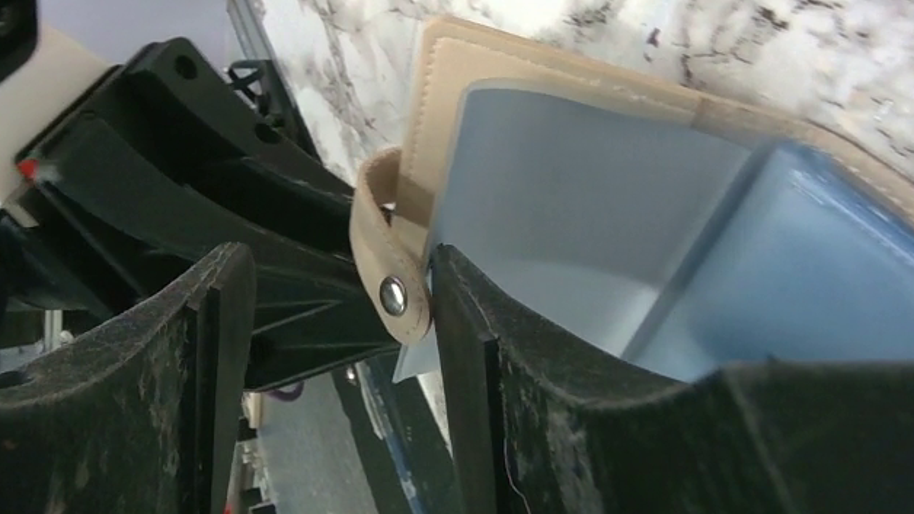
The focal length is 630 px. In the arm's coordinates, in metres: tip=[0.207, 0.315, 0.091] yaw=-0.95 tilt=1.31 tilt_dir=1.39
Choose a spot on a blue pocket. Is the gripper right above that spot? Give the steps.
Blue pocket: pixel (616, 201)
Going straight down, the gripper lands at: (382, 251)
Offset right in the image ≈ 0.025 m
Offset up in the image ≈ 0.013 m
Image right, in the arm's axes = (cos(yaw), sin(yaw)) = (cos(-0.95), sin(-0.95)) = (0.582, -0.813)
Image up, in the arm's axes = (-sin(yaw), cos(yaw)) = (0.813, 0.582)
Move = offset right * image right + offset up * image up = 0.025 * (0.582, -0.813) + 0.013 * (0.813, 0.582) = (0.025, -0.013) m
New position = tip + move = (0.207, 0.315) + (0.025, -0.013) = (0.232, 0.302) m
Length of the move = sqrt(0.025^2 + (-0.013)^2) = 0.028 m
Lined up (within 0.02 m)? 0.028 >= 0.02, so no
